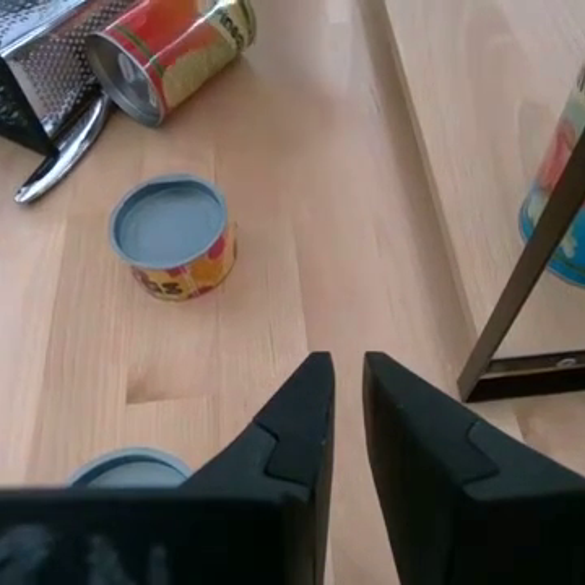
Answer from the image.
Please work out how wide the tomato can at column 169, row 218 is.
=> Somewhere near 6.1 centimetres.
